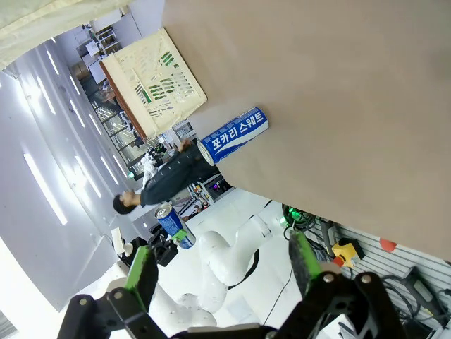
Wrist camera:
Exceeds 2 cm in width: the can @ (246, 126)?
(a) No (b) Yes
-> (b)
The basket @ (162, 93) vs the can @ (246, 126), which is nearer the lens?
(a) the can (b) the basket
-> (a)
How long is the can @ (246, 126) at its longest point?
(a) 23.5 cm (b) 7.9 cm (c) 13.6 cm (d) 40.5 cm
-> (c)
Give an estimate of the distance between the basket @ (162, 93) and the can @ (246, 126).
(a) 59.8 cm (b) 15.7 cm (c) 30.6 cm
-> (c)
